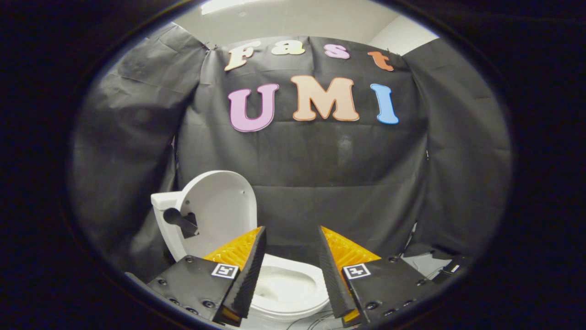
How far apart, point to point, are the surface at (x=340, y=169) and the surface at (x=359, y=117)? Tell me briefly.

The estimated distance from the surface at (x=359, y=117) to the surface at (x=340, y=169) is 331 mm.

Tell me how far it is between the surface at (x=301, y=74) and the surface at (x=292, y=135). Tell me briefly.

The 3D distance between the surface at (x=301, y=74) and the surface at (x=292, y=135) comes to 427 mm.

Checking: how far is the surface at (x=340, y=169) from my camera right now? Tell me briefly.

Along the camera's viewing axis, the surface at (x=340, y=169) is 730 mm out.

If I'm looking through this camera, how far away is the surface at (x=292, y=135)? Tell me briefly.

Relative to the camera, the surface at (x=292, y=135) sits at a depth of 732 mm.

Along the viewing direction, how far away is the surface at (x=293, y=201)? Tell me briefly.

The distance from the camera to the surface at (x=293, y=201) is 758 mm.

